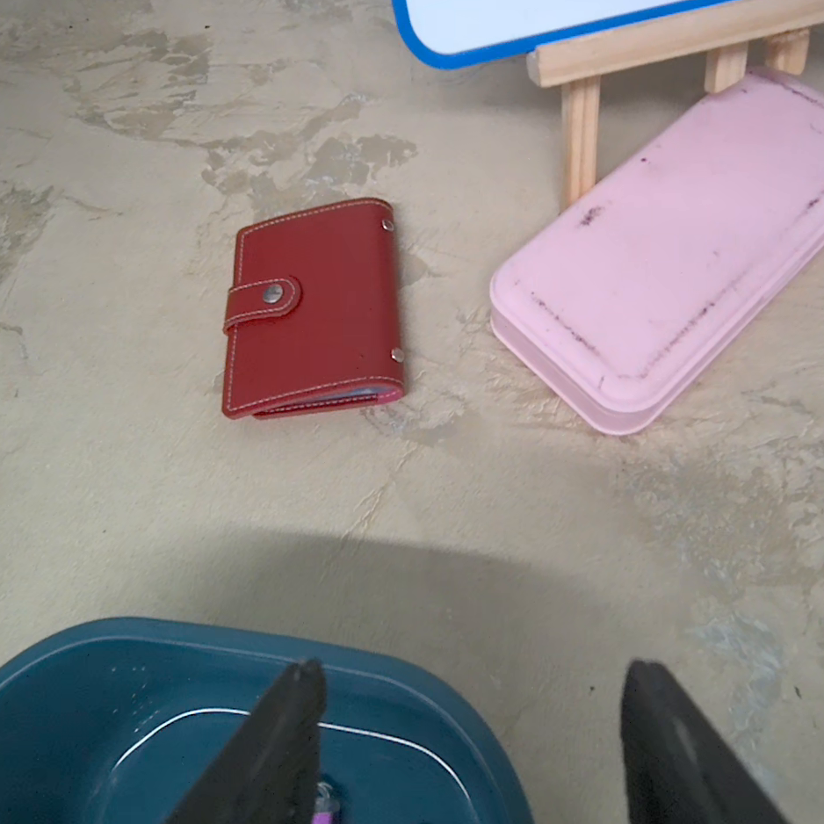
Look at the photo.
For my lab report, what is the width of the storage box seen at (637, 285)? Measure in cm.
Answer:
8.9 centimeters
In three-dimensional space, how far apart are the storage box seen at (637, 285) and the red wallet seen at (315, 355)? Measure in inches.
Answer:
5.6 inches
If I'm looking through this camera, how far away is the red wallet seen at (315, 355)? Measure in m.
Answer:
0.263 meters
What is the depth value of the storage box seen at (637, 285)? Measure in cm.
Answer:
25.2 centimeters
